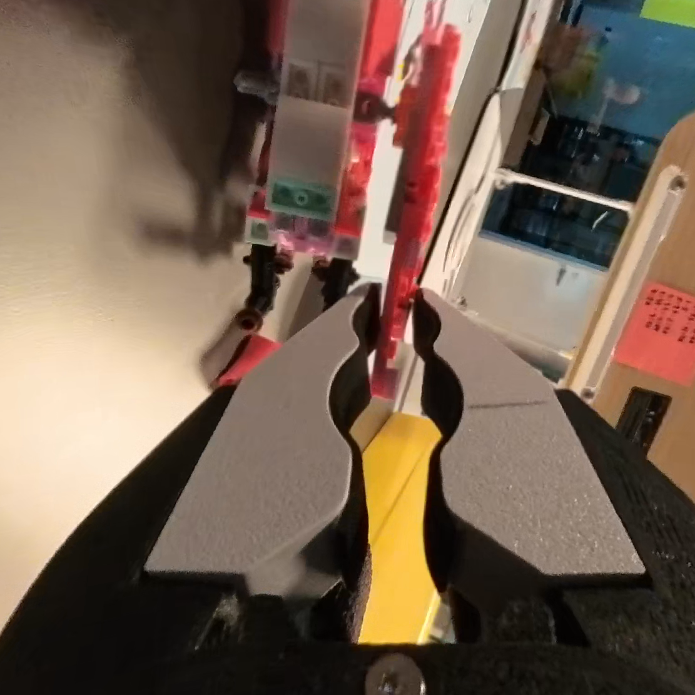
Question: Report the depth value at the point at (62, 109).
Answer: 10.0cm

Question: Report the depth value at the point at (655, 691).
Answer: 4.8cm

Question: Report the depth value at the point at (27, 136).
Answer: 9.7cm

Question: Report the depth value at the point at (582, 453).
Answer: 7.8cm

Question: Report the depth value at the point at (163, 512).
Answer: 7.6cm

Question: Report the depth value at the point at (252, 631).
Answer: 6.0cm

